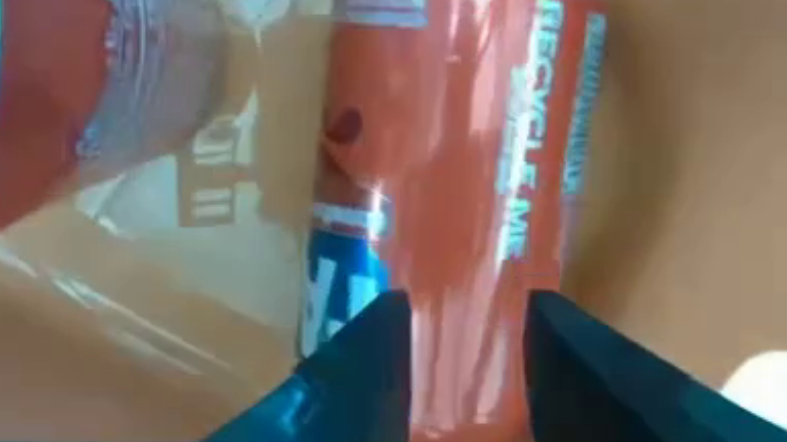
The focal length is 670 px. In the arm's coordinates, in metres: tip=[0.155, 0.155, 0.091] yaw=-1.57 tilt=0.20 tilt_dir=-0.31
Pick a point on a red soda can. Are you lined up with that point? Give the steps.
Red soda can: at (453, 224)
Spot straight below the gripper: (428, 286)
Offset right in the picture ≈ 0.005 m
Offset up in the picture ≈ 0.012 m
Picture right, in the arm's axes = (cos(yaw), sin(yaw)) = (cos(-1.57), sin(-1.57)) = (0.001, -1.000)
Picture up, in the arm's axes = (-sin(yaw), cos(yaw)) = (1.000, 0.001)
Move = offset right × picture right + offset up × picture up = 0.005 × (0.001, -1.000) + 0.012 × (1.000, 0.001) = (0.012, -0.005) m
New position = tip + move = (0.155, 0.155) + (0.012, -0.005) = (0.167, 0.150) m
Distance to move = √(0.012² + (-0.005)²) = 0.013 m
Lined up (within 0.02 m)? 0.013 < 0.02, so yes
